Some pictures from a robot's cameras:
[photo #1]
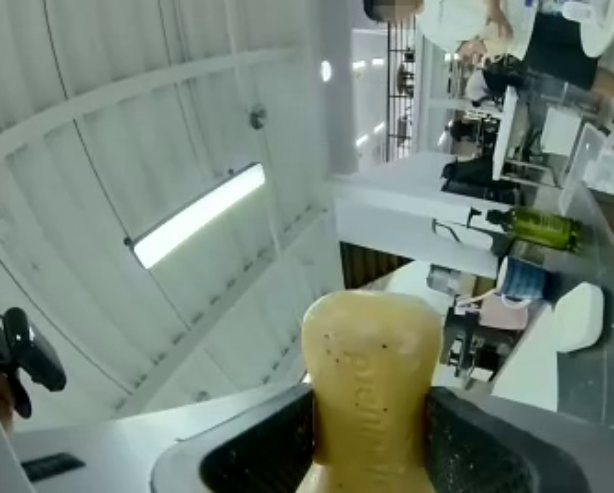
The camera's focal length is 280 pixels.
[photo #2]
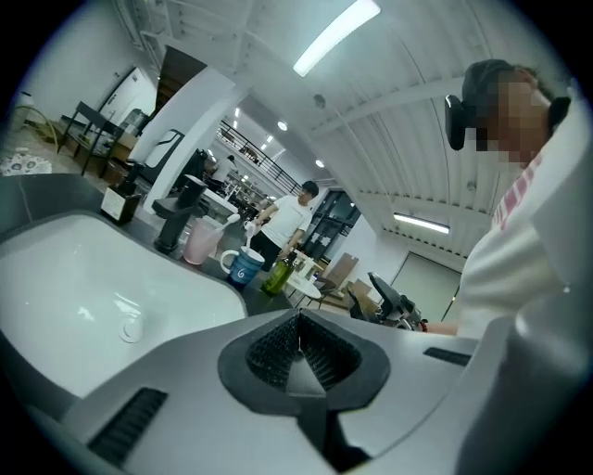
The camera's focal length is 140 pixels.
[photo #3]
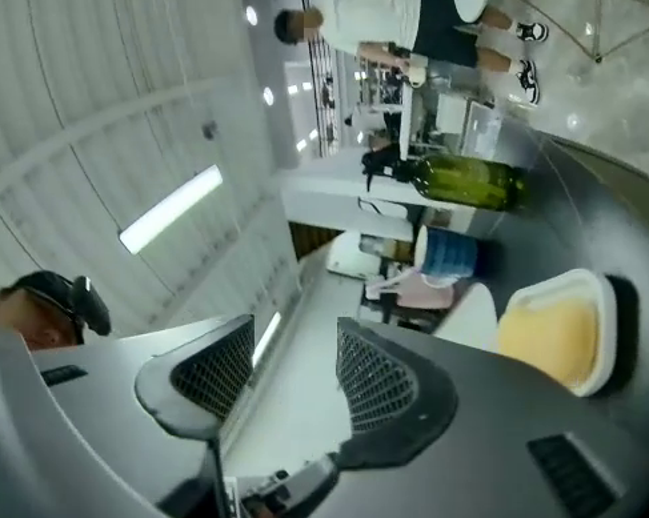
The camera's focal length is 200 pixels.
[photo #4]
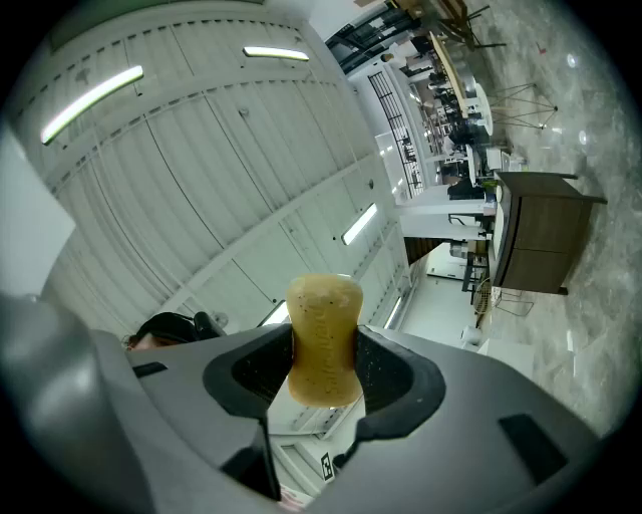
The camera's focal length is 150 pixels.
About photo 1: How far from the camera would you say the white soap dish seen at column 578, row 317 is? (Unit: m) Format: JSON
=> {"result_m": 0.22}
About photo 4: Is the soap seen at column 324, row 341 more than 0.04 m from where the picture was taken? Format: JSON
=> {"result": true}
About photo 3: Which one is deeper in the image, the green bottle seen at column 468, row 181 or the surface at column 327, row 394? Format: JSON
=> {"result": "surface at column 327, row 394"}
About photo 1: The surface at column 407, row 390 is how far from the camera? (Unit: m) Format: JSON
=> {"result_m": 0.09}
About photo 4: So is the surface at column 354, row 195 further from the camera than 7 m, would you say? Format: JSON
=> {"result": false}
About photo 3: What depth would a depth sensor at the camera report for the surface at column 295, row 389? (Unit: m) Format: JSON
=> {"result_m": 4.06}
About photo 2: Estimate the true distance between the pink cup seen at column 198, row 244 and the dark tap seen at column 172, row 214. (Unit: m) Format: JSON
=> {"result_m": 0.11}
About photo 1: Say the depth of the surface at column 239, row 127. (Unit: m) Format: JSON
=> {"result_m": 2.29}
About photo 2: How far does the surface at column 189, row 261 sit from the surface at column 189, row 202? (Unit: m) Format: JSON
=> {"result_m": 0.14}
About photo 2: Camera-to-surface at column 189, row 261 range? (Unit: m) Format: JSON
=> {"result_m": 0.28}
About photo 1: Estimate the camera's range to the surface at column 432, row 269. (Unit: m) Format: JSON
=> {"result_m": 4.28}
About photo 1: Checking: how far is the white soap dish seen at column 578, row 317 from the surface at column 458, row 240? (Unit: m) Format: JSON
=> {"result_m": 3.25}
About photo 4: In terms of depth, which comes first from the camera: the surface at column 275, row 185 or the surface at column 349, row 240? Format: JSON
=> {"result": "surface at column 275, row 185"}
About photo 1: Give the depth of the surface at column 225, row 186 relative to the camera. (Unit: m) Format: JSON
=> {"result_m": 1.95}
